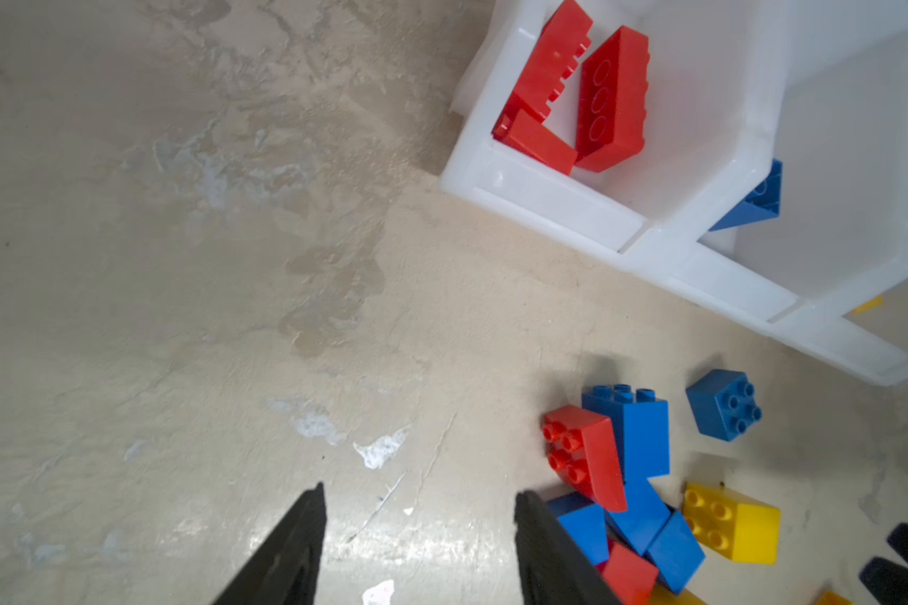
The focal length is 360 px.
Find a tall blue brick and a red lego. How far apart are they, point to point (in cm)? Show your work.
Tall blue brick: at (580, 515), depth: about 20.1 cm
Red lego: at (576, 431), depth: about 18.7 cm
Offset in the image plane: about 4.9 cm
Depth offset = 20.1 - 18.7 = 1.4 cm
Distance = sqrt(offset in the image plane^2 + depth offset^2) = sqrt(4.9^2 + 1.4^2) = 5.1 cm
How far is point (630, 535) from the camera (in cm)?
20.9
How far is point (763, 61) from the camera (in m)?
0.160
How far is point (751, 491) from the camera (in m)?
0.258
